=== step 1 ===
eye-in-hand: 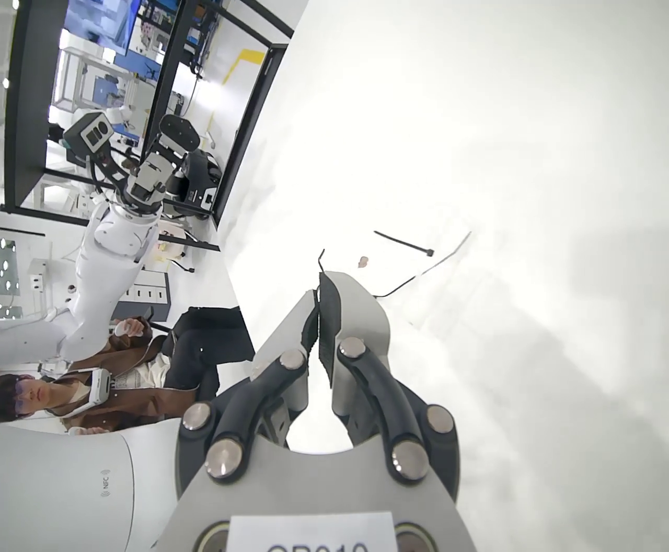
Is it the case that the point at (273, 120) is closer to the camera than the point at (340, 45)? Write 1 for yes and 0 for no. 0
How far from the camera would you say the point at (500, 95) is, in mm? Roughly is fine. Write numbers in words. One hundred seventy-nine millimetres
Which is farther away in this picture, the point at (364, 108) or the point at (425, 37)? The point at (364, 108)
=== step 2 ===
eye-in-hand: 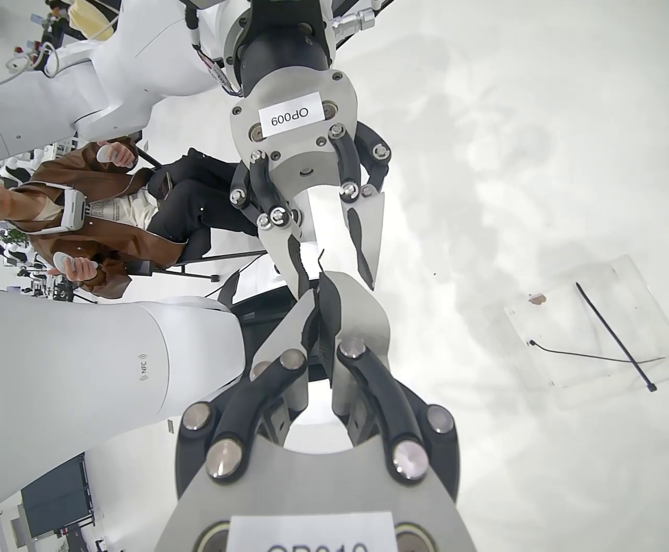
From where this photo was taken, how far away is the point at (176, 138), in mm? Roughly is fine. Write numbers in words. One thousand eight hundred fifty-nine millimetres
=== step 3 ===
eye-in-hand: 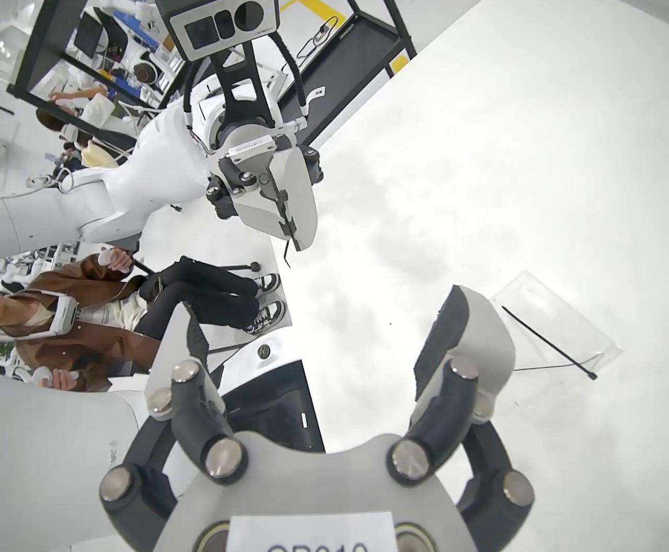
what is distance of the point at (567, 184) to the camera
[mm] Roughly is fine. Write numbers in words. Two hundred forty-six millimetres
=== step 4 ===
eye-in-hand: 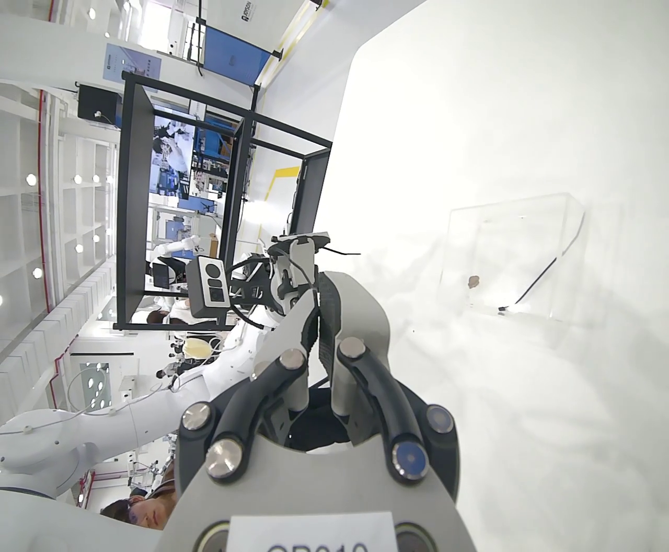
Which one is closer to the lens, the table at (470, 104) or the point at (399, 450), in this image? The point at (399, 450)
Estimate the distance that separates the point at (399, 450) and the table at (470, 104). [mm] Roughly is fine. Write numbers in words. Three hundred fifty-three millimetres
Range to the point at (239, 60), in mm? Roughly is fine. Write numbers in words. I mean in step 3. One hundred ninety-one millimetres
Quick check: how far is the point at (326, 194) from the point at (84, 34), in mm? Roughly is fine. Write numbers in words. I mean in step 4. Four thousand four hundred one millimetres
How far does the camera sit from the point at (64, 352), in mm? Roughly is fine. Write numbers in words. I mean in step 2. Two hundred eighty-six millimetres
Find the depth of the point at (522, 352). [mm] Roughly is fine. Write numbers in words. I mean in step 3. Two hundred thirty-eight millimetres
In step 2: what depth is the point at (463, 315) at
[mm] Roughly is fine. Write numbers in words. Two hundred seventy millimetres
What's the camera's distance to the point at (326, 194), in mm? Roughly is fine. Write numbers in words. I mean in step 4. Five hundred seventy-six millimetres
